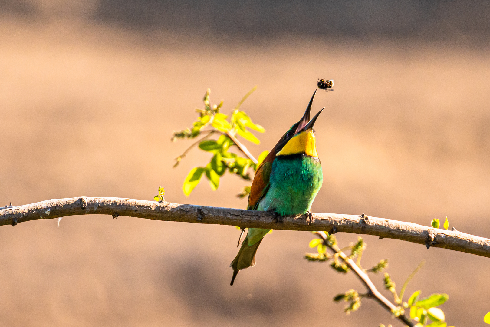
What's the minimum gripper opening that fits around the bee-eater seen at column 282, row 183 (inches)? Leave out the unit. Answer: 2.8
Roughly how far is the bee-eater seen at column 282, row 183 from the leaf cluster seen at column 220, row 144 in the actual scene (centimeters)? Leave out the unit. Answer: 9.5
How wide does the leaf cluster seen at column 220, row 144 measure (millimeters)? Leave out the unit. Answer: 100
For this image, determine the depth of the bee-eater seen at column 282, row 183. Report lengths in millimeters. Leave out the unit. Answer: 811
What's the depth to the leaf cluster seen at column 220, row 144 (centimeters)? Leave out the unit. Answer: 75.9
